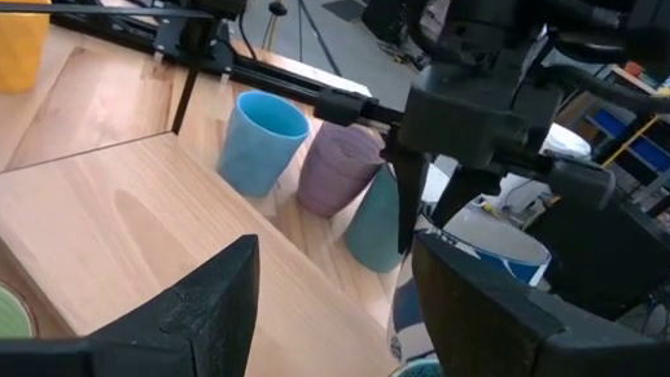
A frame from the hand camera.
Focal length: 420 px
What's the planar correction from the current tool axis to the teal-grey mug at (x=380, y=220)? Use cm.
right by 7.6; down by 15.2
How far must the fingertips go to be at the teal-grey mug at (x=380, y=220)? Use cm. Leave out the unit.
36.8
